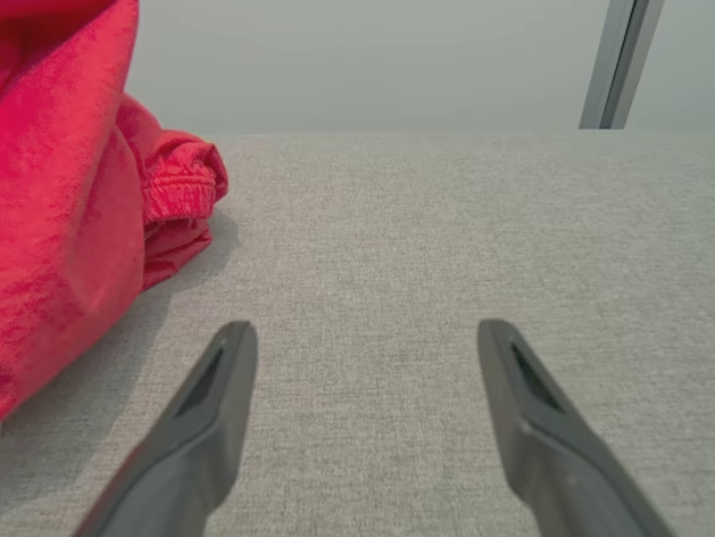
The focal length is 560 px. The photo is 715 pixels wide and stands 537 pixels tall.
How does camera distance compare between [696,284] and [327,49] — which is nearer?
[696,284]

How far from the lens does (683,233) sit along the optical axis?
272mm

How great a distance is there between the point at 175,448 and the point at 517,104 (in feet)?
2.186

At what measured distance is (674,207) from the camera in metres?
0.293

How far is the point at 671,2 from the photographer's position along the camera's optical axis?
60.2 cm

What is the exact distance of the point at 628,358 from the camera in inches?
8.24

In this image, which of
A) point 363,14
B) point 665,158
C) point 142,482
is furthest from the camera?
point 363,14

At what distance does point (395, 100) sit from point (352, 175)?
357 mm

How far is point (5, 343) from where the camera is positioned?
14.7cm

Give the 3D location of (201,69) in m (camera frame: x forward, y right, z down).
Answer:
(0.629, -0.176, -0.223)

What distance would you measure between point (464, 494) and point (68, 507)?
120 mm

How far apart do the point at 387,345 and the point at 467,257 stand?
0.067m

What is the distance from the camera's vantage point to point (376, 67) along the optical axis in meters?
0.634

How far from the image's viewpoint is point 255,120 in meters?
0.667

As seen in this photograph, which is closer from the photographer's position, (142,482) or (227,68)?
(142,482)

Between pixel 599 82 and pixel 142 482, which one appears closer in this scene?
pixel 142 482

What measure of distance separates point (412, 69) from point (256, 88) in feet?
0.591

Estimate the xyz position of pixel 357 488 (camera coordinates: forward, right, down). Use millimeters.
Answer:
(173, 0, 68)

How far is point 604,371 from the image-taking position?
0.670 feet

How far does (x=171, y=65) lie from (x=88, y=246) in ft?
1.677

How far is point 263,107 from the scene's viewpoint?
0.658m

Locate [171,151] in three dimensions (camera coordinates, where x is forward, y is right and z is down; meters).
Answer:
(0.235, -0.078, -0.049)

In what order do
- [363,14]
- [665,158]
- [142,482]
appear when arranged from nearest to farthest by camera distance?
1. [142,482]
2. [665,158]
3. [363,14]
